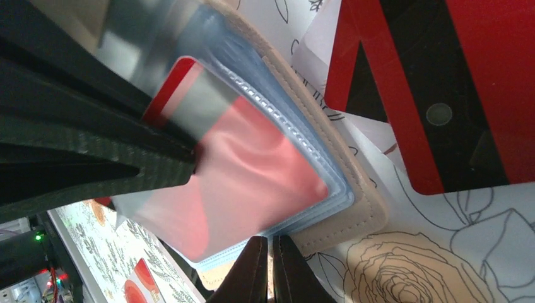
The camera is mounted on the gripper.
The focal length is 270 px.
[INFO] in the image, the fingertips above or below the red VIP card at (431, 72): Below
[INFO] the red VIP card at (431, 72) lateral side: Right
